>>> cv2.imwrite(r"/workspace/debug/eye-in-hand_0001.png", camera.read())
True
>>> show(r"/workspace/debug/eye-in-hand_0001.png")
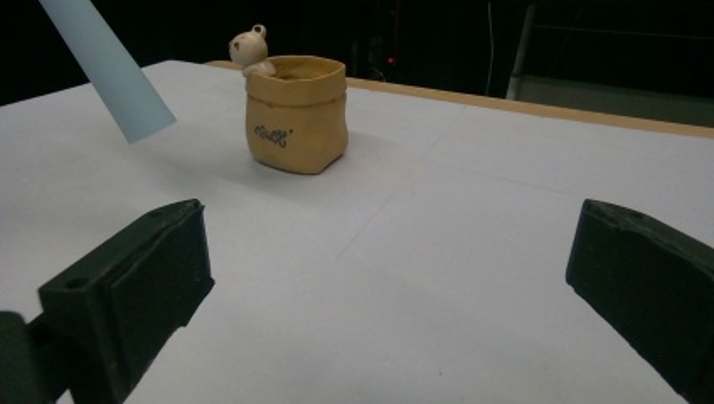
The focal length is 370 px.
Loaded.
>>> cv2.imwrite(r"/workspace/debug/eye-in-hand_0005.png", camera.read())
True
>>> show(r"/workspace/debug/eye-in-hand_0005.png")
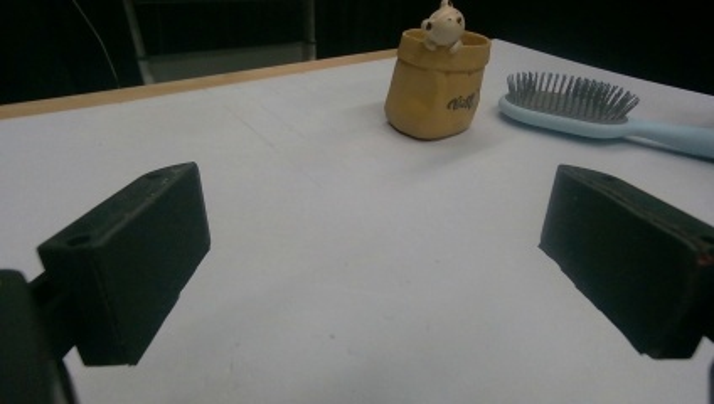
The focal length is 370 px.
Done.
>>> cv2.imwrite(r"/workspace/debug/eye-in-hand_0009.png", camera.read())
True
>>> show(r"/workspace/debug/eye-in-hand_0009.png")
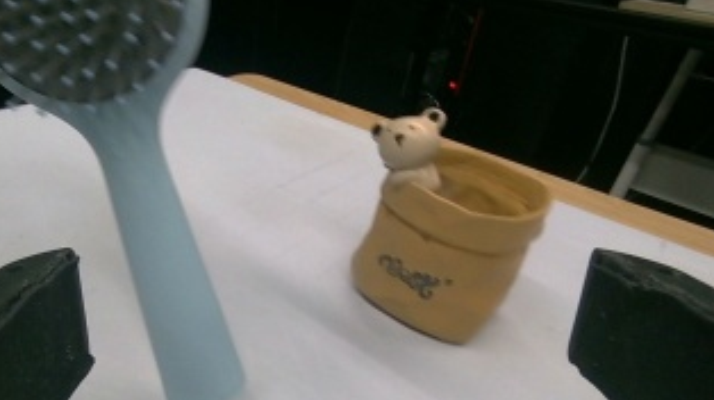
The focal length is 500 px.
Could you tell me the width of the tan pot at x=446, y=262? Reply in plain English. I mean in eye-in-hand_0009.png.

I'd put it at 0.072 meters.

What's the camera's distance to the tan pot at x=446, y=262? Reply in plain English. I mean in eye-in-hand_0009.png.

Somewhere near 0.227 meters.

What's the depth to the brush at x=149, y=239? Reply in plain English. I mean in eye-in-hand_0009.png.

It's 0.163 meters away.

